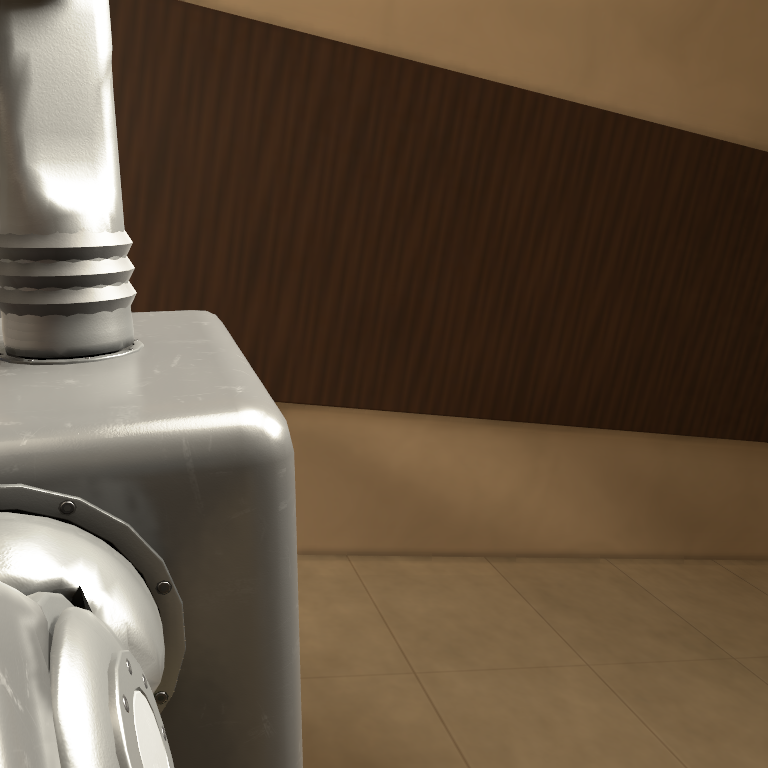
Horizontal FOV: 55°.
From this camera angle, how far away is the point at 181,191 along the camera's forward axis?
2290 mm

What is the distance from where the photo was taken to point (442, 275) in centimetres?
262.5

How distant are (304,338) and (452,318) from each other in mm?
553

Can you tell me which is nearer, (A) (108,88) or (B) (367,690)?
(A) (108,88)

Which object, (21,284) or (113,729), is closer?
(113,729)

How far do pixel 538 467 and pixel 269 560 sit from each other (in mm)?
2838

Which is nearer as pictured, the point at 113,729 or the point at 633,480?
the point at 113,729

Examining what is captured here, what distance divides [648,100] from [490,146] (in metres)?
0.709

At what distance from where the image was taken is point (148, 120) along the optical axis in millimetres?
2215

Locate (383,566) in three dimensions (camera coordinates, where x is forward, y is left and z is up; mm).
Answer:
(2798, 2, -697)

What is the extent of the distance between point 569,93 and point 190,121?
1.365 metres

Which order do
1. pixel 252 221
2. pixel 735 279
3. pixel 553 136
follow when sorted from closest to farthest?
pixel 252 221, pixel 553 136, pixel 735 279

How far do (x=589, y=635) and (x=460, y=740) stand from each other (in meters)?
0.833

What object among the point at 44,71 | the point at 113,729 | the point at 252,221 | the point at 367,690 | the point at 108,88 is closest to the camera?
the point at 113,729

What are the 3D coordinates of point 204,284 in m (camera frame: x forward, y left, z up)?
(2.378, 0.583, 0.323)

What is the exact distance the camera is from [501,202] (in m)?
2.629

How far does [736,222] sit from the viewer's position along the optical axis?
116.65 inches

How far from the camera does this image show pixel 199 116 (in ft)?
7.400

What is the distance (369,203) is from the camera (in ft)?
8.144

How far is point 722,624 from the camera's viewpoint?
2786 millimetres

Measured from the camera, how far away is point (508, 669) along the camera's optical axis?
2.238 m

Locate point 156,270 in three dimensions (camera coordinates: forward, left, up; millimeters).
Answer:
(2323, 722, 360)

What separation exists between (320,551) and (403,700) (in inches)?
34.74
